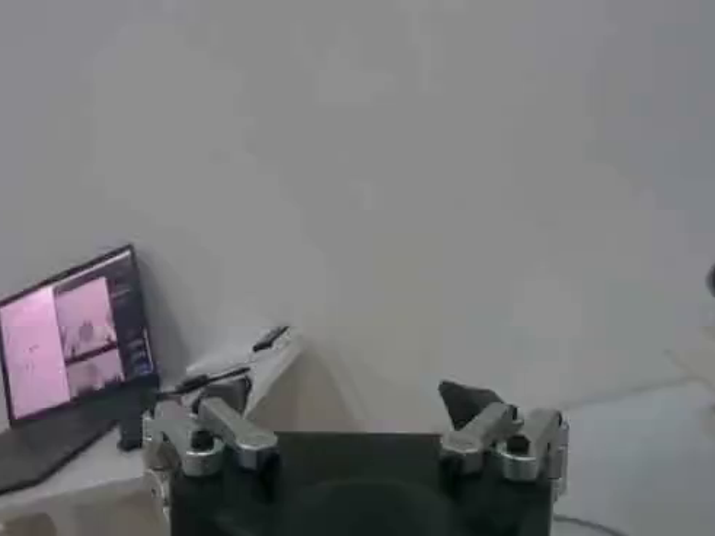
(1) The spot at (136, 194) is how far from the camera? In centimetres, please.
Solution: Around 78.2 cm
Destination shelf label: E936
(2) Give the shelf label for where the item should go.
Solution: E936
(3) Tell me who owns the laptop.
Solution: Can't tell from the photo.
(4) I need to know which is nearer the camera, the laptop located at (70, 343) or the spot at (128, 443).
Solution: The spot at (128, 443)
(5) Q: distance between the spot at (524, 42) and the laptop located at (70, 343)? In centimetres, please.
Solution: Around 85.3 cm
(6) Could you work out the distance between the spot at (570, 76) and the spot at (136, 194)? In centimetres, please.
Solution: Around 66.1 cm
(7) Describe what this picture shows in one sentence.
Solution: A black and silver two-fingered gripper is open in front of a plain pale wall, with an open laptop on a white surface to the left.
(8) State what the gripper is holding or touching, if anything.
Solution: Nothing; its jaws are empty.
